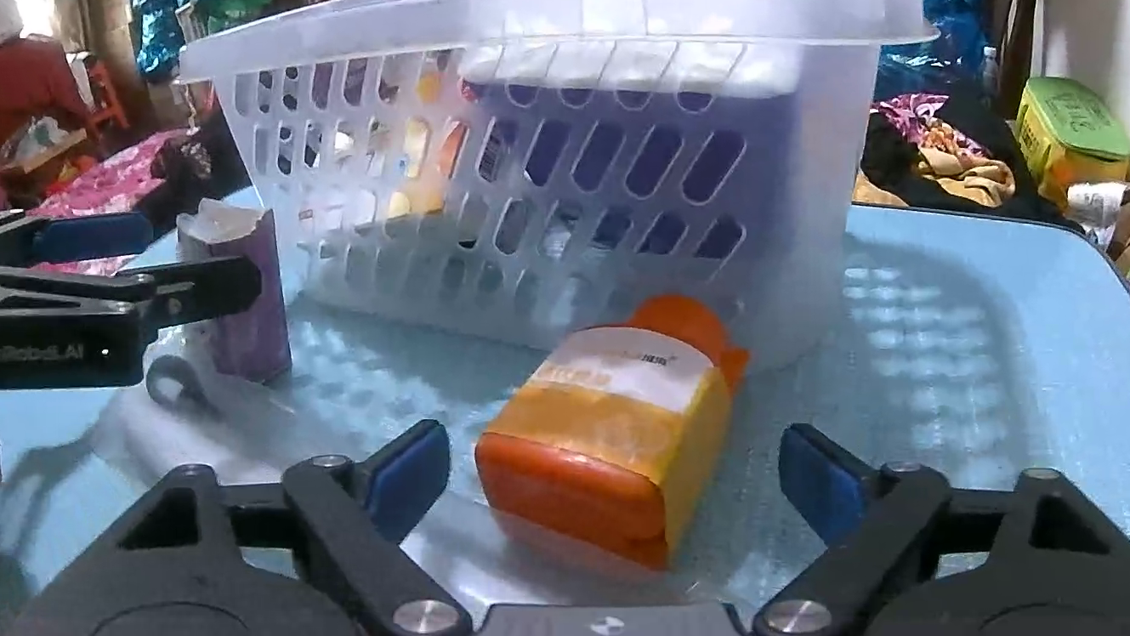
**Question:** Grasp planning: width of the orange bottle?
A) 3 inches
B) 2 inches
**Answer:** B) 2 inches

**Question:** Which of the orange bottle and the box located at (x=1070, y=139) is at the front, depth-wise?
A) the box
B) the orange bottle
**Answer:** B) the orange bottle

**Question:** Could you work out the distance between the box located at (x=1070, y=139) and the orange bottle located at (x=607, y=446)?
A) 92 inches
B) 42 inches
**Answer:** B) 42 inches

